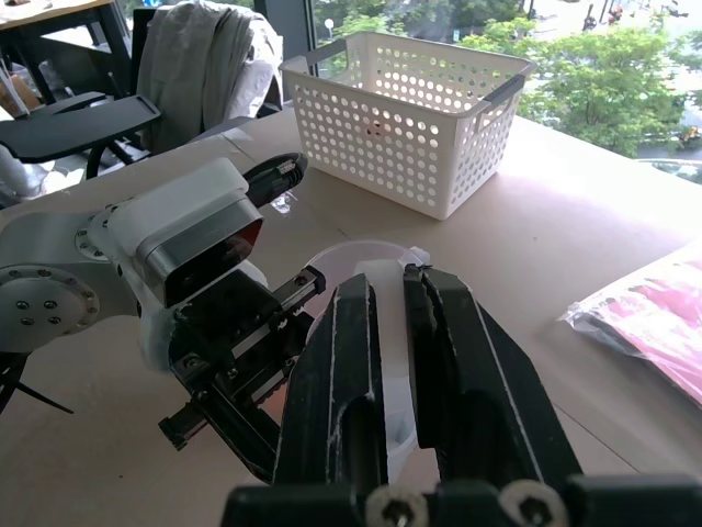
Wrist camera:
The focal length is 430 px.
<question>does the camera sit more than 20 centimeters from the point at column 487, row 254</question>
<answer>Yes</answer>
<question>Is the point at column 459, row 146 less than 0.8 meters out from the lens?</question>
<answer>Yes</answer>
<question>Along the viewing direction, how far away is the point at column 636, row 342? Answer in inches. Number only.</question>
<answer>13.0</answer>
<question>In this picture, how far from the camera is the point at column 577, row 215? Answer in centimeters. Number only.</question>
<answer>45.8</answer>
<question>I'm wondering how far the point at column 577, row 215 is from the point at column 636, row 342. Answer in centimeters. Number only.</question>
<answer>17.2</answer>
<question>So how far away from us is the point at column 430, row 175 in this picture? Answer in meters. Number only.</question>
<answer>0.437</answer>
